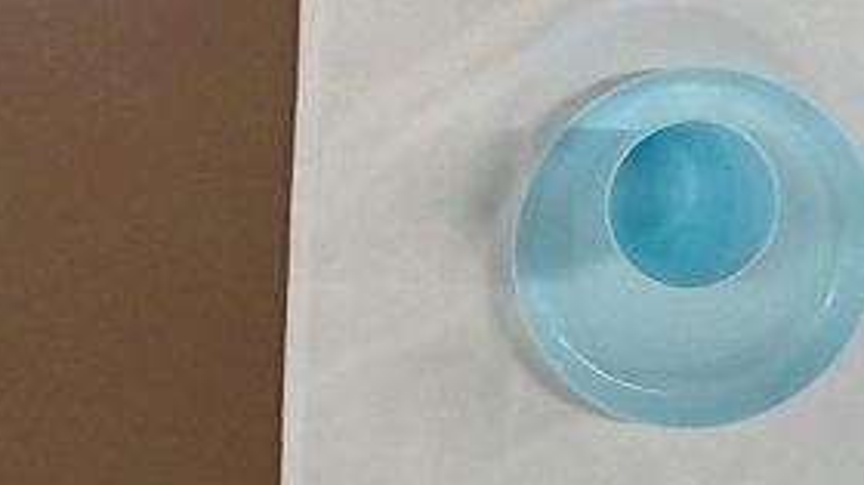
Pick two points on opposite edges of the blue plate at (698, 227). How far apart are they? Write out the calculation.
Physical span ≈ 18.4 cm
Edges: (697, 69), (697, 424)
Apparent span = 424 - 69 = 355 px
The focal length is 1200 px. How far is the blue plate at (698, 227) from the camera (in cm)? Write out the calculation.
Depth = focal length × physical span / apparent span = 1200 × 18.4 / 355 = 62.2 cm
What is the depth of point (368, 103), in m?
0.610
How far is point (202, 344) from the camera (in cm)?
62.8
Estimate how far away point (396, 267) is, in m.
0.621
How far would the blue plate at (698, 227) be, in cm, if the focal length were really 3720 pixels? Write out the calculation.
Depth = focal length × physical span / apparent span = 3720 × 18.4 / 355 = 192.8 cm
